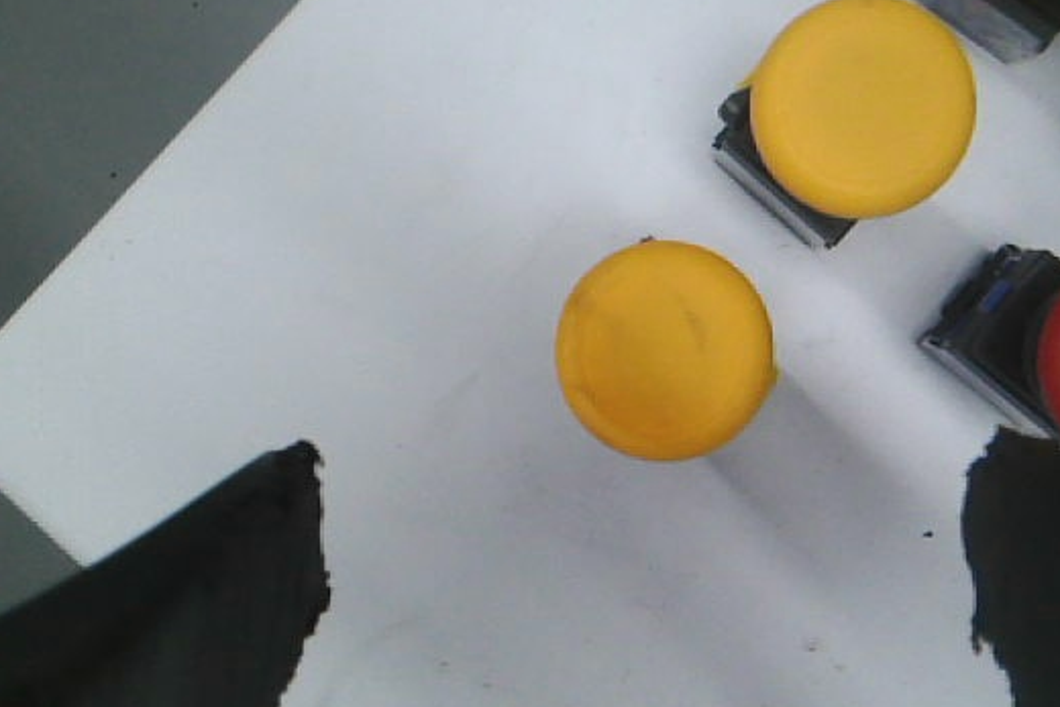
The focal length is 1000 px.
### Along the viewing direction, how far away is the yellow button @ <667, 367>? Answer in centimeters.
The camera sees the yellow button @ <667, 367> at a depth of 17.2 cm.

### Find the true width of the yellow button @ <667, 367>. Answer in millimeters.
The span of the yellow button @ <667, 367> from edge to edge is 38 mm.

